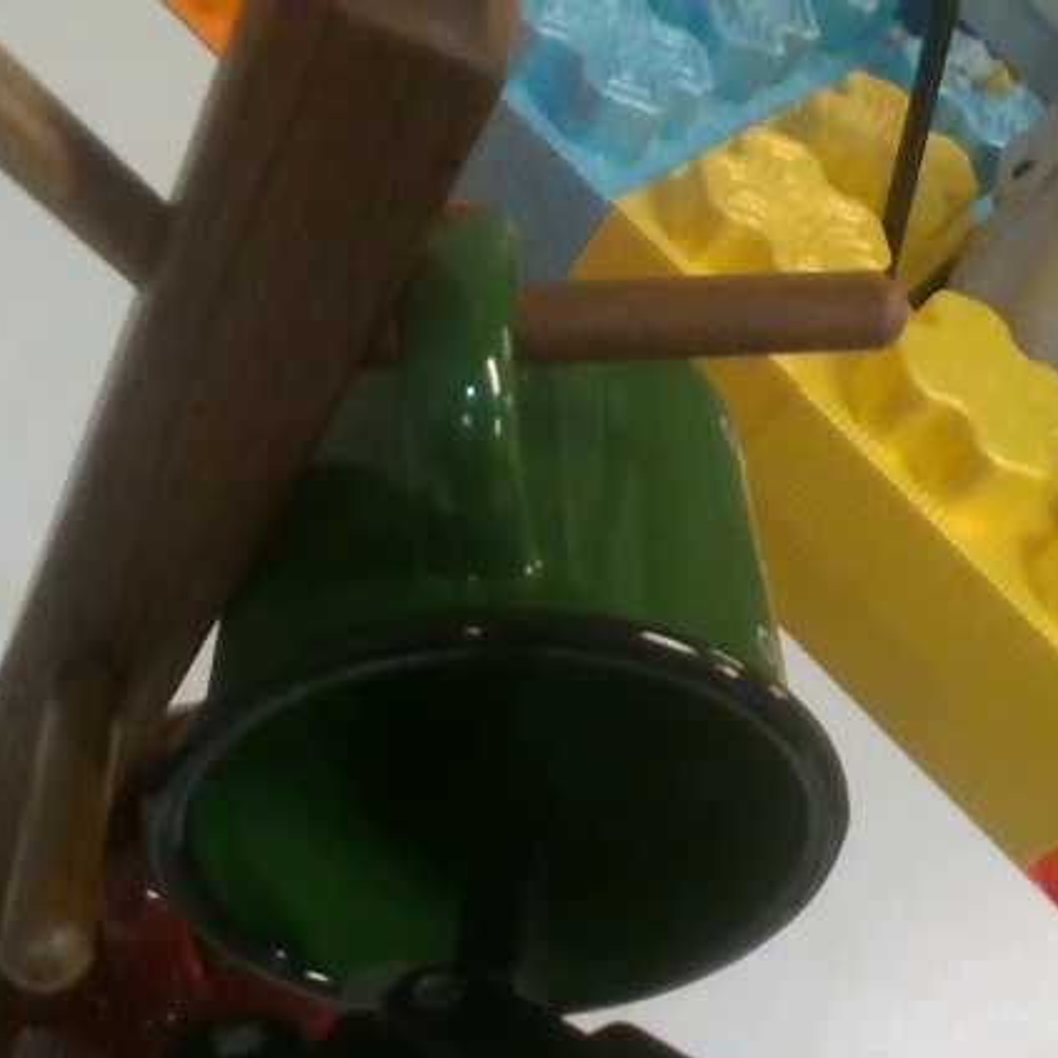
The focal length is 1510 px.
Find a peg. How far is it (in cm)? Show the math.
Location: (714, 311)
Endpoints: (515, 323), (905, 310)
Size in pixels = √((905 − 515)² + (323 − 310)²) = 390 px
Physical size ≈ 4.3 cm
Depth = focal length × physical size / size in pixels = 1510 × 4.3 / 390 = 16.6 cm
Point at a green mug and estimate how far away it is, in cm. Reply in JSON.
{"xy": [516, 629], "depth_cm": 16.5}
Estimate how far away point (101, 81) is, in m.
0.55
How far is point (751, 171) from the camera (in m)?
0.86
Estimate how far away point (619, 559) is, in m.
0.18
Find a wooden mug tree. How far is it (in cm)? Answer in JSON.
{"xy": [216, 501], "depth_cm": 17.8}
